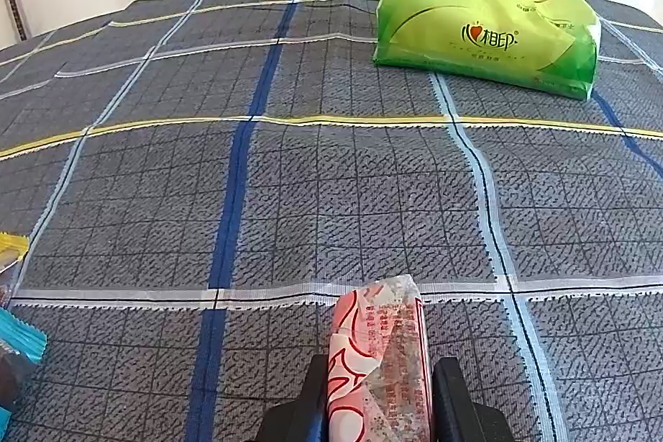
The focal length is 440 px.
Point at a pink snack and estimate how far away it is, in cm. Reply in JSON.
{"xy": [381, 435], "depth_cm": 9.2}
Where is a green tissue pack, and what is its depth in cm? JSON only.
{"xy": [477, 16], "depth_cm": 22.0}
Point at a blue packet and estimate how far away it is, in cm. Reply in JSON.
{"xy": [6, 338], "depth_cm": 10.8}
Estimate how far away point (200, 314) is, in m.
0.142
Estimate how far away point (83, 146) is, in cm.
20.6
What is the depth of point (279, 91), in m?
0.238
